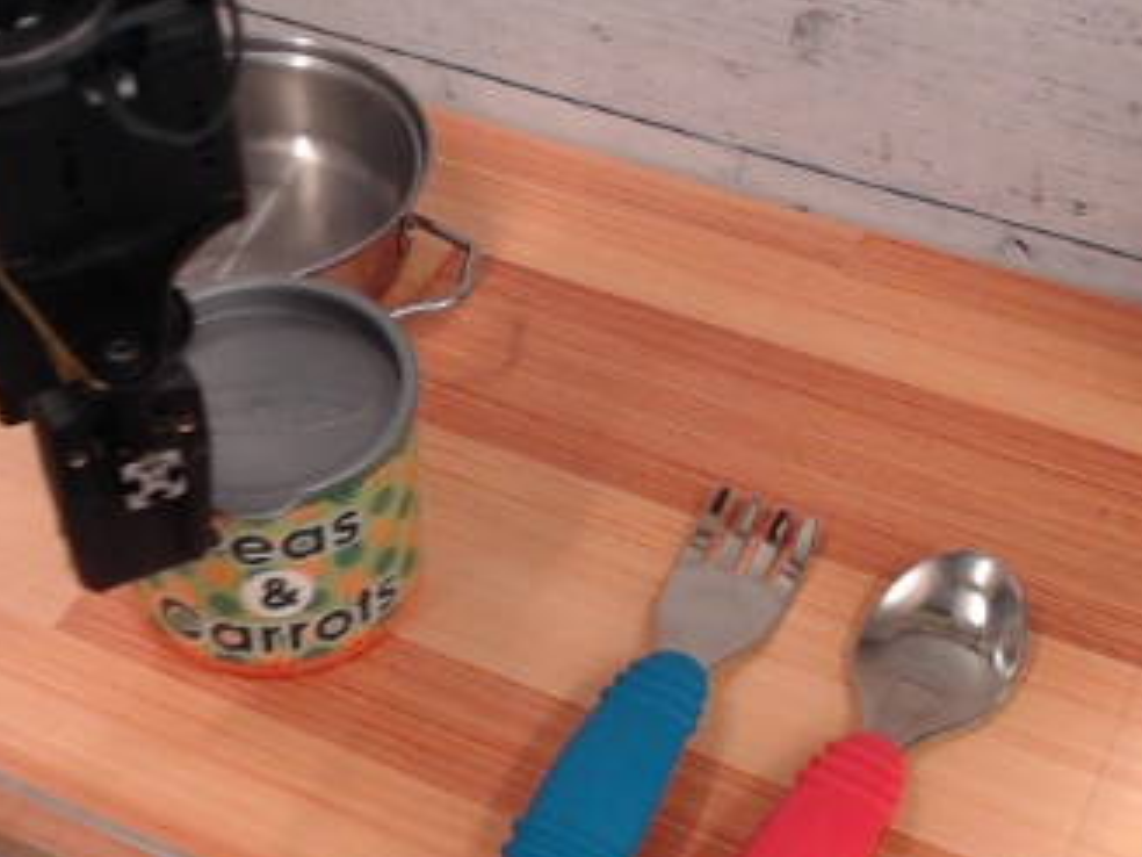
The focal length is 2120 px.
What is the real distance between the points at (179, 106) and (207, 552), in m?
0.085
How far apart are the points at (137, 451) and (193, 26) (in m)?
0.072
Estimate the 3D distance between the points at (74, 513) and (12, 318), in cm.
7.0
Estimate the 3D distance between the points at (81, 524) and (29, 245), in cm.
5.0
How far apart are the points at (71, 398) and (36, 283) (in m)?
0.021
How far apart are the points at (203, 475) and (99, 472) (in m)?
0.020
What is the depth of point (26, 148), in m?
0.355
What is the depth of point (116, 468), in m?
0.361
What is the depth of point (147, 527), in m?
0.393
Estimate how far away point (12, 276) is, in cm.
36.8
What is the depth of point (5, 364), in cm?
43.3
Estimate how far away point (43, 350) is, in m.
0.435
